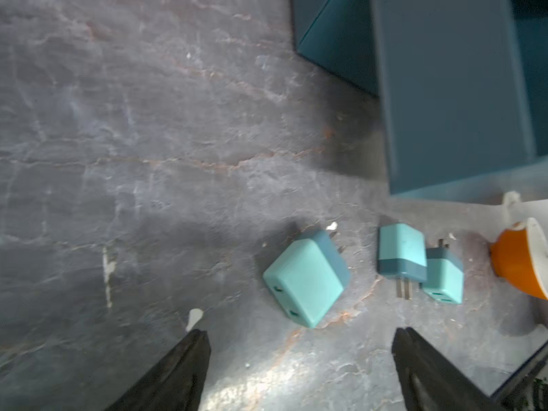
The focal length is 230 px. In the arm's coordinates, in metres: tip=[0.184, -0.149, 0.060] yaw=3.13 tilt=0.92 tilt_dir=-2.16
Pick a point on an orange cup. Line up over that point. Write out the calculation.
Orange cup: at (521, 257)
Spot straight below the gripper: (247, 317)
Offset right in the picture: about 0.398 m
Offset up in the picture: about 0.044 m
Picture right, in the arm's axes = (cos(yaw), sin(yaw)) = (cos(3.13), sin(3.13)) = (-1.000, 0.012)
Picture up, in the arm's axes = (-sin(yaw), cos(yaw)) = (-0.012, -1.000)
Move = offset right * picture right + offset up * picture up = 0.398 * (-1.000, 0.012) + 0.044 * (-0.012, -1.000) = (-0.399, -0.039) m
Target = tip + move = (0.184, -0.149) + (-0.399, -0.039) = (-0.215, -0.188) m
Distance to move = sqrt((-0.399)^2 + (-0.039)^2) = 0.401 m
Lined up to begin with (within 0.02 m)? 0.401 >= 0.02, so no
